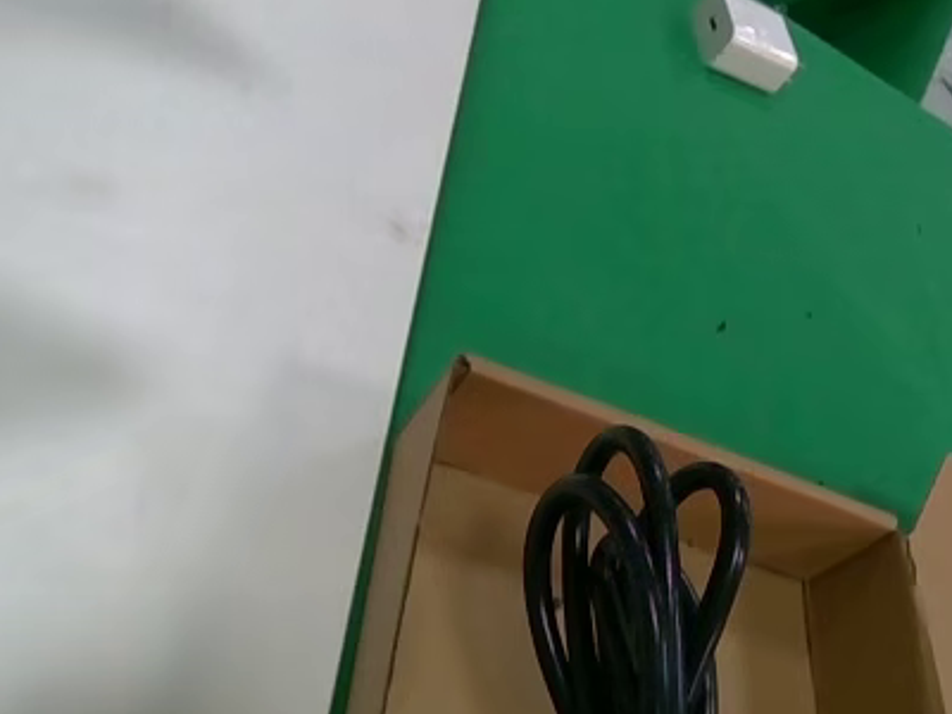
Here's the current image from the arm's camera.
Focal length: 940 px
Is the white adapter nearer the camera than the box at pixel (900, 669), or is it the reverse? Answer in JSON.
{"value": "box"}
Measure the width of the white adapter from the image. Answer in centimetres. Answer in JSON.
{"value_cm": 6.6}
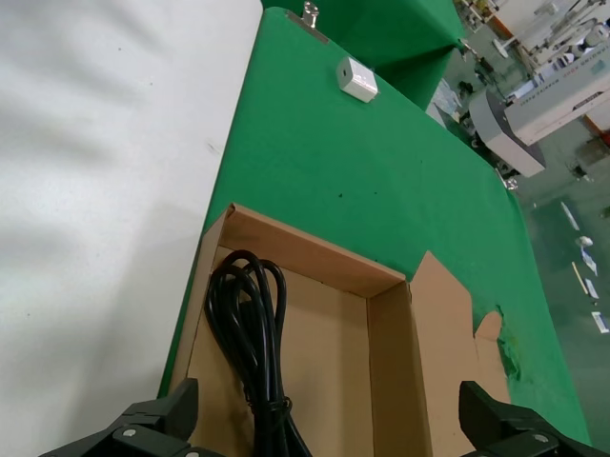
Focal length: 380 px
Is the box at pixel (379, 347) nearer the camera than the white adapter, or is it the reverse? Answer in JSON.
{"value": "box"}
